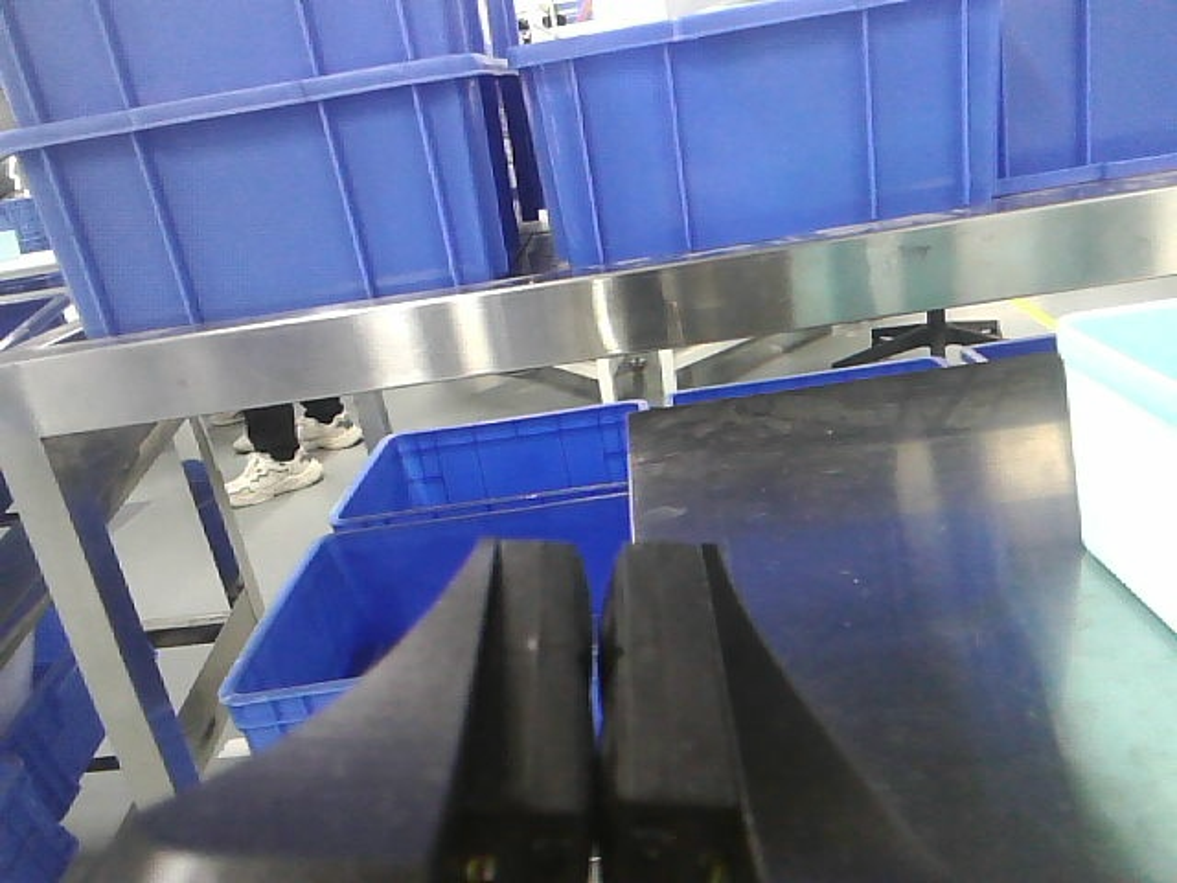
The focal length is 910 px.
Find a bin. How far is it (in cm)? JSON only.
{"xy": [1126, 444], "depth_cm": 33.4}
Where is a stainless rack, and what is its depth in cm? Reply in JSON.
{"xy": [554, 321], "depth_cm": 62.1}
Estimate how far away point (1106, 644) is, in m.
0.34
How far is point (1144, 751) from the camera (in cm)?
28.6
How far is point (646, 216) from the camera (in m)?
0.66
